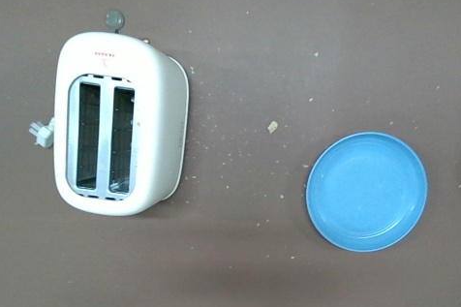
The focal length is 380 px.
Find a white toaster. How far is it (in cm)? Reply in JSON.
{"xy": [120, 90], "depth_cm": 45.8}
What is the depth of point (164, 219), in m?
0.64
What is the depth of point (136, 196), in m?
0.47
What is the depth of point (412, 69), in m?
0.59
